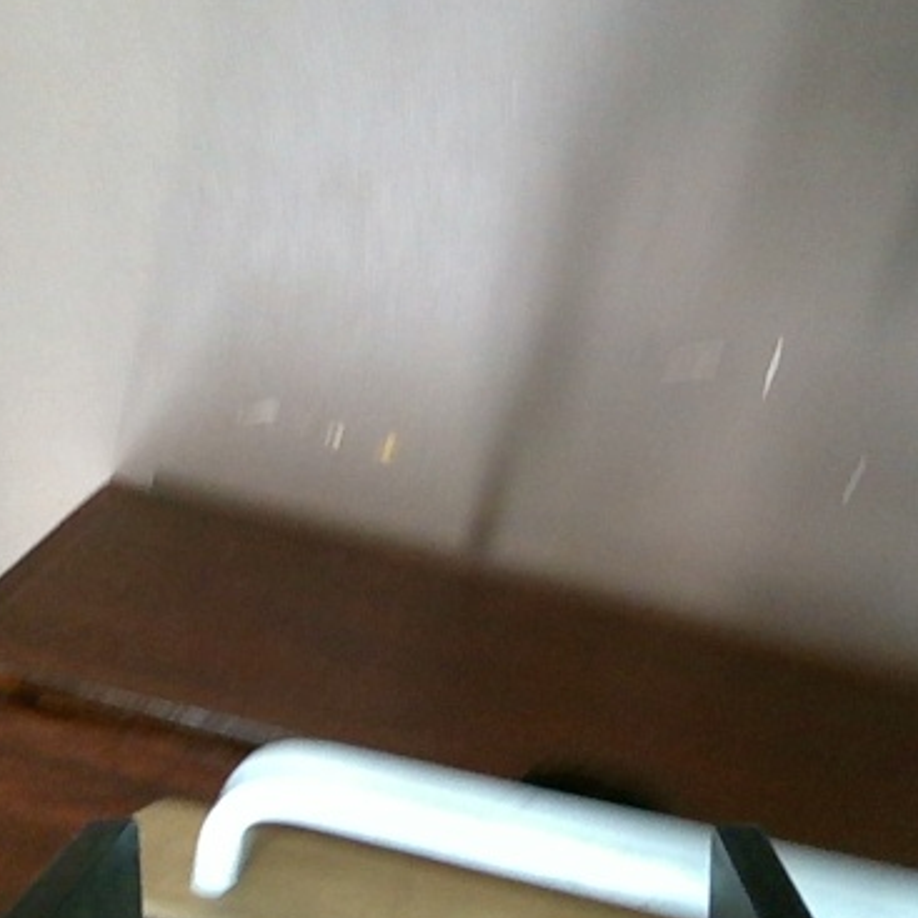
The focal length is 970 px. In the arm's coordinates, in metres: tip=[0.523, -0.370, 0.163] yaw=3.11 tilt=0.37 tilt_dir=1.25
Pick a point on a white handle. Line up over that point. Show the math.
White handle: at (606, 851)
Spot straight below the gripper: (510, 445)
Offset right in the image ~ 0.030 m
Offset up in the image ~ -0.014 m
Image right, in the arm's axes = (cos(yaw), sin(yaw)) = (cos(3.11), sin(3.11)) = (-1.000, 0.032)
Image up, in the arm's axes = (-sin(yaw), cos(yaw)) = (-0.032, -1.000)
Move = offset right * image right + offset up * image up = 0.030 * (-1.000, 0.032) + (-0.014) * (-0.032, -1.000) = (-0.030, 0.015) m
Target = tip + move = (0.523, -0.370) + (-0.030, 0.015) = (0.493, -0.355) m
Length of the move = sqrt((-0.030)**2 + 0.015**2) = 0.034 m
Lined up before moving (within 0.02 m)? 0.034 >= 0.02, so no
